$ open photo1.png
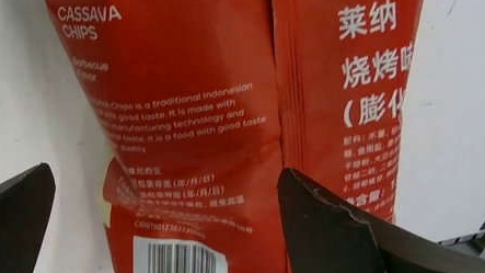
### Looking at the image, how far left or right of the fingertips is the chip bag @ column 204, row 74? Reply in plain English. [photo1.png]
0.5 inches right to line up with the chip bag @ column 204, row 74.

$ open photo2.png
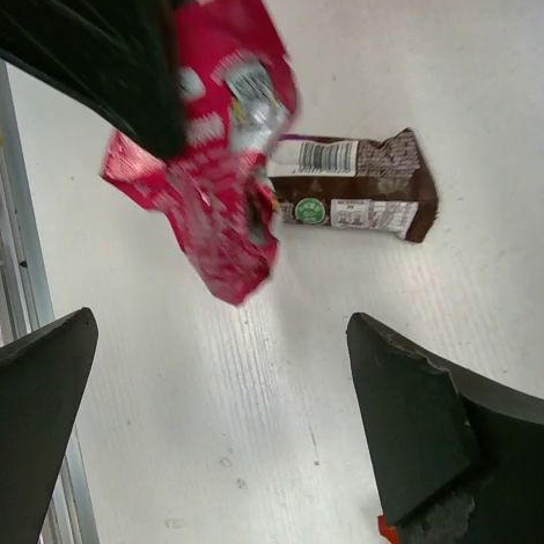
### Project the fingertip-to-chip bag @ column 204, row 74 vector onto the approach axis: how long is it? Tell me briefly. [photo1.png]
About 1.0 inches along the axis.

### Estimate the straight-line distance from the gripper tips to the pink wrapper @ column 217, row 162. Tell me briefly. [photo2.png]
Estimated at 2.0 inches.

